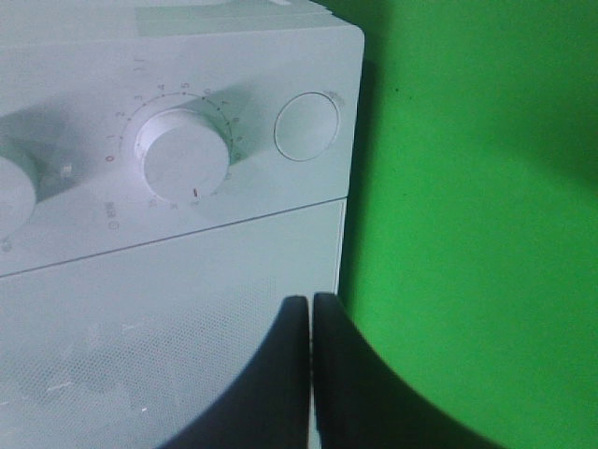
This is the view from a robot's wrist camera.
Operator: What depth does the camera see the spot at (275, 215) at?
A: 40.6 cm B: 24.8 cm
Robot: B
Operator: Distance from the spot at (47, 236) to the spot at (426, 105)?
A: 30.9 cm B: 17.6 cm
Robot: B
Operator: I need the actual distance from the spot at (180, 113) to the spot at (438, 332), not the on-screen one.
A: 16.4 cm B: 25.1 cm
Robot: A
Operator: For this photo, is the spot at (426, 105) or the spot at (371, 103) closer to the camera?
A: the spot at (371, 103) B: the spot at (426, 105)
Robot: B
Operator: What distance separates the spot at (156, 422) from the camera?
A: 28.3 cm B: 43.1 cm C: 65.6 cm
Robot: A
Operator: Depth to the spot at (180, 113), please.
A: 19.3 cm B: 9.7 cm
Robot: A
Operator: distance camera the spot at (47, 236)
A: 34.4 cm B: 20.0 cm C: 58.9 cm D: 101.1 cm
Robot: B
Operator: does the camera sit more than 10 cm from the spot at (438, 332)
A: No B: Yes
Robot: B
